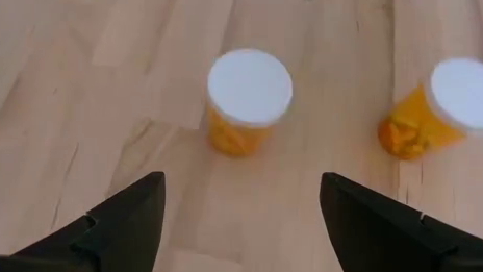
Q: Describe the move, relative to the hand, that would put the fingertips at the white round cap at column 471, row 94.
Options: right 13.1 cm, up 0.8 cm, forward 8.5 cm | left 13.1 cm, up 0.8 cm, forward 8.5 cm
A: right 13.1 cm, up 0.8 cm, forward 8.5 cm
